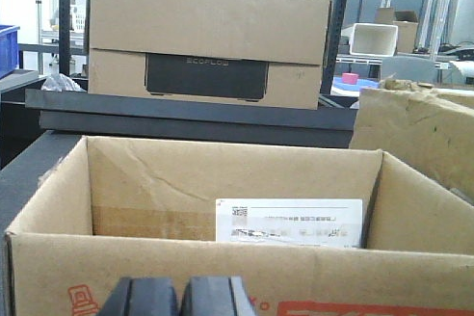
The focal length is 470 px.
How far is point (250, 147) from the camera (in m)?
0.360
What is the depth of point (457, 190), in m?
0.306
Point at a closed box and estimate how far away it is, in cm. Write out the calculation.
Position in the image: (206, 45)
Edge pixels: (85, 35), (324, 54)
Apparent span = √((324 - 85)² + (54 - 35)²) = 240 px
Actual span ≈ 47.0 cm
Depth = focal length × actual span / apparent span = 470 × 47.0 / 240 = 92.0 cm
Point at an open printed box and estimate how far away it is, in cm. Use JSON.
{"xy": [192, 253], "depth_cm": 20.9}
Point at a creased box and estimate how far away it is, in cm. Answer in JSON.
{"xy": [424, 137], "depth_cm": 38.3}
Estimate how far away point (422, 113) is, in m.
0.390
